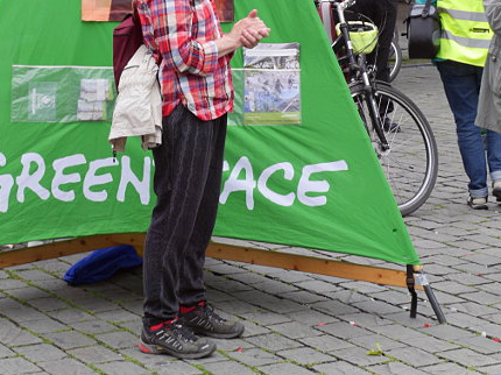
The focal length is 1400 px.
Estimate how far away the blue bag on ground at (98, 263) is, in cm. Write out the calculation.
Edge pixels: (63, 281), (138, 252)
Actual size ≈ 38.0 cm
Apparent size = √((138 − 63)² + (281 − 252)²) = 80 px
Distance from the camera = focal length × actual size ÷ apparent size = 1400 × 38.0 ÷ 80 = 665.0 cm
